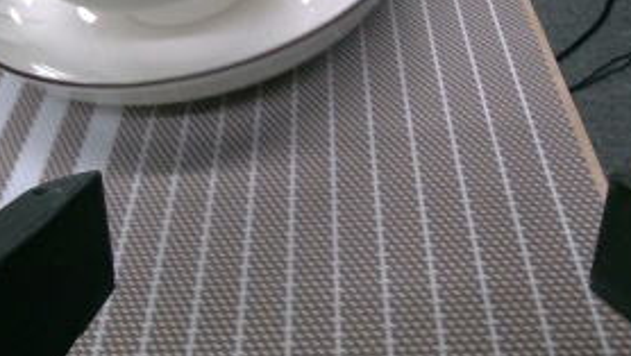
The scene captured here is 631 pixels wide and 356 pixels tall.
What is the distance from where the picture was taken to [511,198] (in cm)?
14.6

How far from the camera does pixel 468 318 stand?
12.8 centimetres

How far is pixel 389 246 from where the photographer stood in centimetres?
14.1

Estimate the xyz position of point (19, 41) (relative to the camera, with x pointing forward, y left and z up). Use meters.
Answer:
(0.183, 0.113, 0.052)

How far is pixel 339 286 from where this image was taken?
135mm

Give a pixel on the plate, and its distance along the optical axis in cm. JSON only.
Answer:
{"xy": [171, 55], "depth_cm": 18.3}

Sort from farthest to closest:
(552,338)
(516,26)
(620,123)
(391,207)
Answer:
(620,123) > (516,26) > (391,207) > (552,338)

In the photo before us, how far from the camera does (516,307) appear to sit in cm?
12.8

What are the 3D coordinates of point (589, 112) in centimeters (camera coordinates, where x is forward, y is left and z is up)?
(97.4, -54.2, 13.1)

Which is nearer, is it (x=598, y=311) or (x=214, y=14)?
(x=598, y=311)

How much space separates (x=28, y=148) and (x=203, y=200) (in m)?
0.07

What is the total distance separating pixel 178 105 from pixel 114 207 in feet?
0.15

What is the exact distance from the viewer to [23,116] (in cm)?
18.2

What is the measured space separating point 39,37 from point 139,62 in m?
0.05

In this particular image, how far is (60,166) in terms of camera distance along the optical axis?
6.59 inches

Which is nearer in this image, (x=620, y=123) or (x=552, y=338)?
(x=552, y=338)

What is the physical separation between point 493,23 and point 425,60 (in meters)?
0.03

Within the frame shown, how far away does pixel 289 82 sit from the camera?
0.589ft
